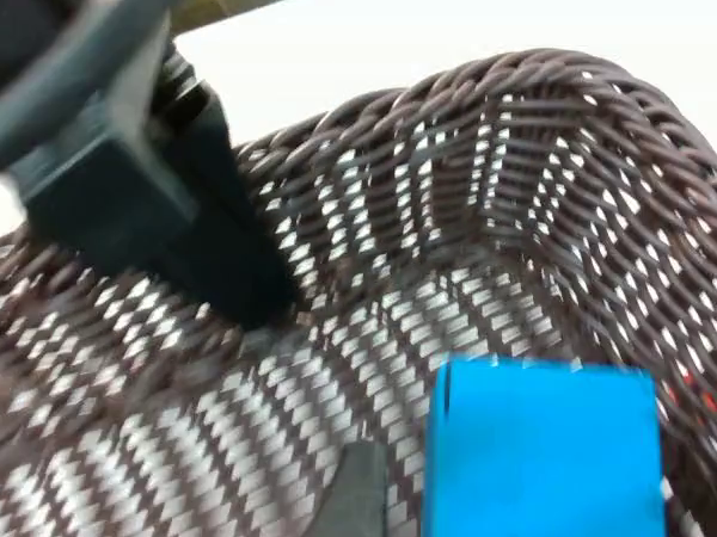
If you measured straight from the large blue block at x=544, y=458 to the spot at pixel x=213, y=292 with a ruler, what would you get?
~10 cm
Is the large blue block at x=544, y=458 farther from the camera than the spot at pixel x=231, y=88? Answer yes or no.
No
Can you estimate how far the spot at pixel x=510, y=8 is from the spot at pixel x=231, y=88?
~28 cm
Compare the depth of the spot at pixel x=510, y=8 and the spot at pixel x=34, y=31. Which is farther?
The spot at pixel x=510, y=8
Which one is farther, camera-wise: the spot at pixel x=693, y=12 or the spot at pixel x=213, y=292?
The spot at pixel x=693, y=12
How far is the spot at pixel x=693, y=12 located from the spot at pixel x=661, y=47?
~4 cm
